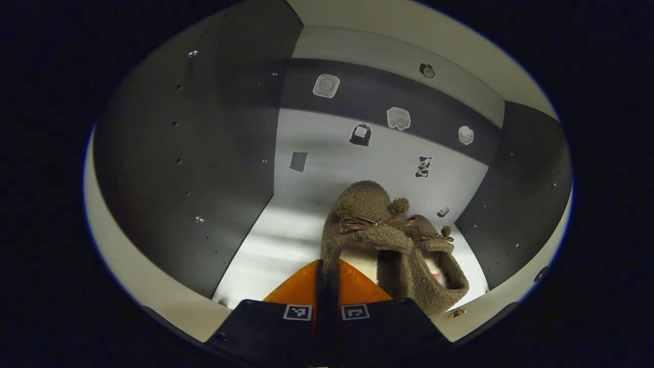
Query: Point (x=329, y=86): less than 10 centimeters from camera? Yes or no?
Result: No
Query: Of point (x=256, y=263) and point (x=347, y=293), which one is farther from the camera?
Result: Point (x=256, y=263)
Query: Which has the lower depth value, point (x=214, y=257) or point (x=356, y=94)?
Result: Point (x=214, y=257)
Query: How far away from the viewer does point (x=406, y=274) sit (centimeters)?
Result: 11.7 centimeters
